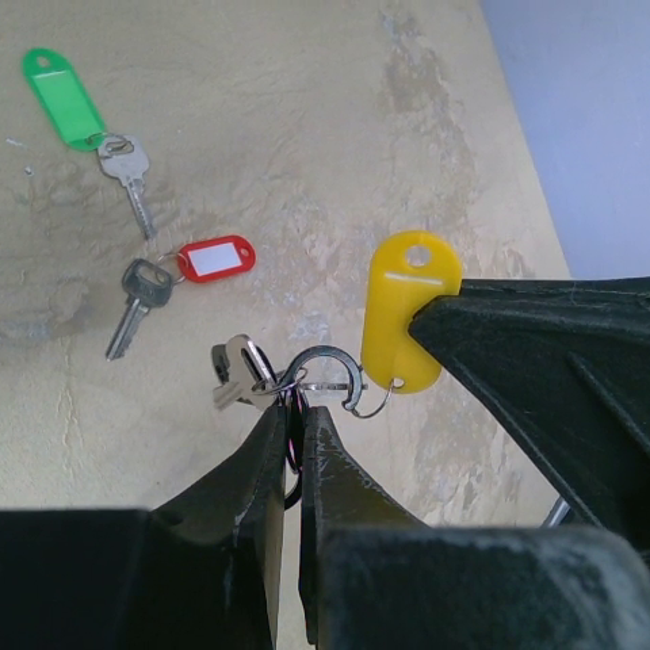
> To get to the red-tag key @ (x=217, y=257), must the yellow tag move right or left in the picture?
left
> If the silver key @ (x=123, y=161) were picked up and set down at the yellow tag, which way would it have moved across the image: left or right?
right
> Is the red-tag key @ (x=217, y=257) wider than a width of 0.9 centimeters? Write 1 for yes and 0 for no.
1
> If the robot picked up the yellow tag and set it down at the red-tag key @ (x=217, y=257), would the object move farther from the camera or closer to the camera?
farther
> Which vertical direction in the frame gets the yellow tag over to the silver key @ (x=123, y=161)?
up
